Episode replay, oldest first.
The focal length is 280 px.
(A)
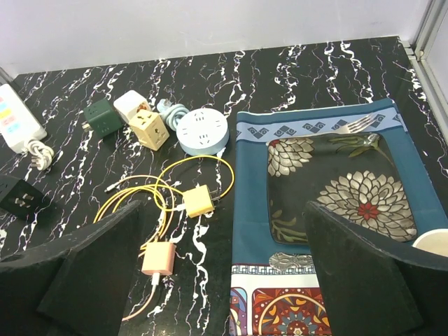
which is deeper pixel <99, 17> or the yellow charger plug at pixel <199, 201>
Pixel <99, 17>
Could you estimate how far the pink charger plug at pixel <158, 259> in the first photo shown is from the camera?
396 millimeters
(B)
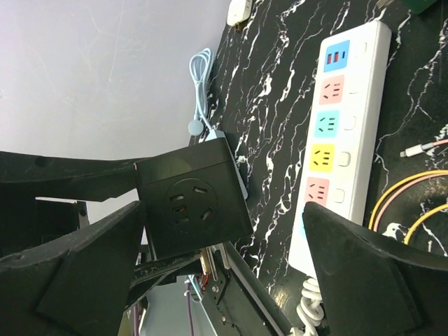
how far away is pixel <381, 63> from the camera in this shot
300 millimeters
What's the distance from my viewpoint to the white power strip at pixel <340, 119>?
321 millimeters
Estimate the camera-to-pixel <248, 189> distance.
498 millimeters
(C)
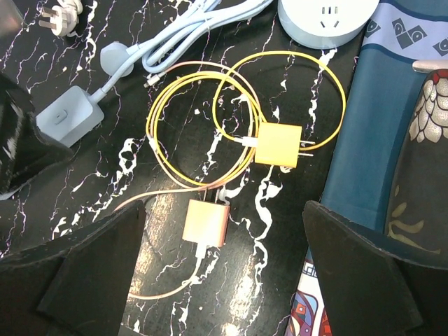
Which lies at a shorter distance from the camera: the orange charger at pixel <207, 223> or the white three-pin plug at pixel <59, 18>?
The orange charger
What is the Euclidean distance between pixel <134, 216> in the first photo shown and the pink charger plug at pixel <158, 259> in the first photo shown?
289 millimeters
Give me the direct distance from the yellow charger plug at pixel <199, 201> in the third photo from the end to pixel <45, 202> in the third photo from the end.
327 millimeters
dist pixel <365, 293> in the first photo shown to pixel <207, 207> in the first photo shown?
360 millimeters
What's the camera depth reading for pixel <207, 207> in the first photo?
435 millimeters
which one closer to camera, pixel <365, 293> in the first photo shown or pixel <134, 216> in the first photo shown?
Pixel <365, 293> in the first photo shown
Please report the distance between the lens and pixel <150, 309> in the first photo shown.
384 millimeters
